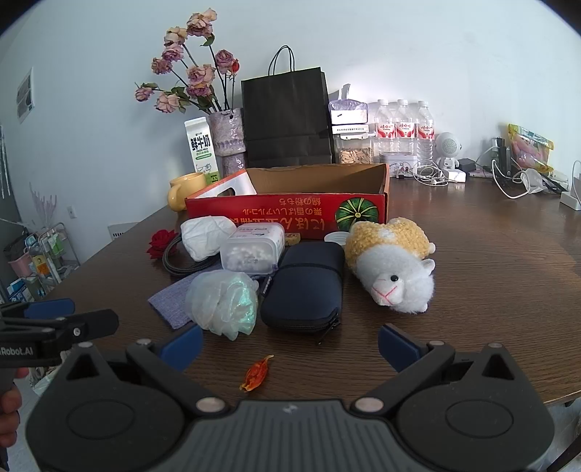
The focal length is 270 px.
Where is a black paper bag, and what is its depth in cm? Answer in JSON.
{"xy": [287, 122], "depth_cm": 71.2}
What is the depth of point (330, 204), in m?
0.357
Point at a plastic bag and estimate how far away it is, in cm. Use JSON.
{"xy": [220, 298], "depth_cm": 21.3}
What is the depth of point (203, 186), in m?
0.642
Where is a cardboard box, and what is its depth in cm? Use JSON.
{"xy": [319, 200], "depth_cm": 35.8}
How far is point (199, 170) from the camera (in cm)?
77.6
